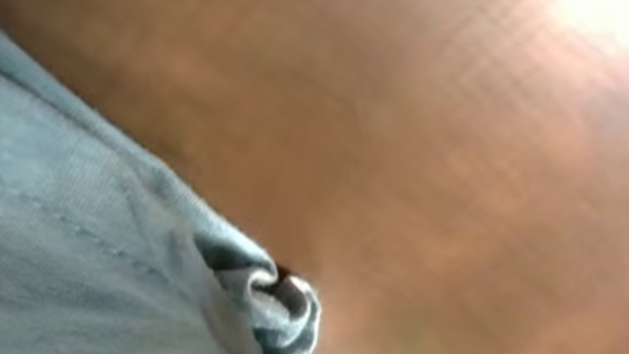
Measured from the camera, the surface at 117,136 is 6.1 centimetres away.
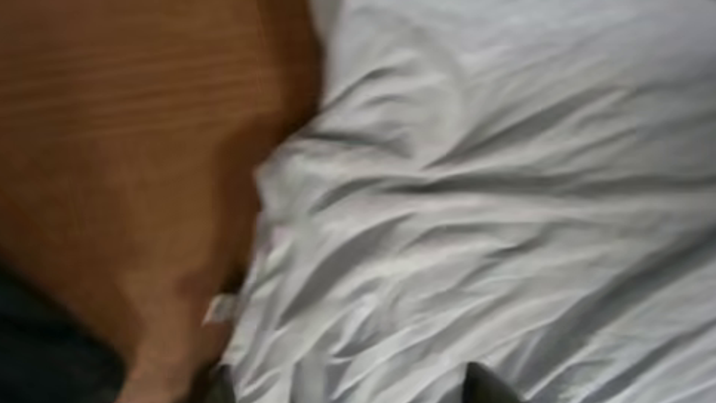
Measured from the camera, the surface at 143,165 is 25.9 centimetres away.
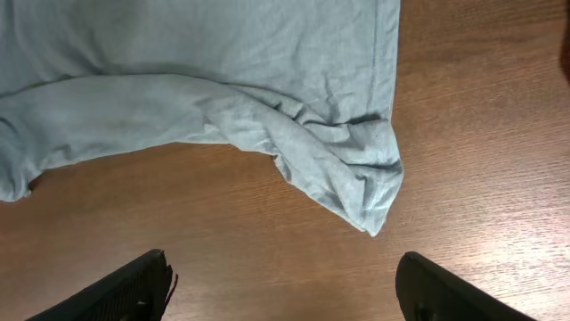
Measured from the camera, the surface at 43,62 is 33.7 centimetres away.
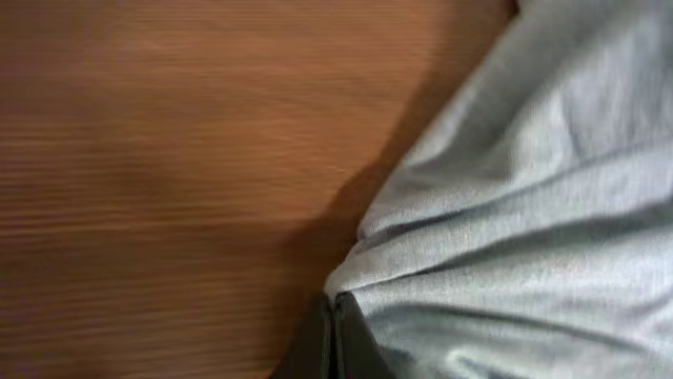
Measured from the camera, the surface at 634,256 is 11.4 centimetres away.
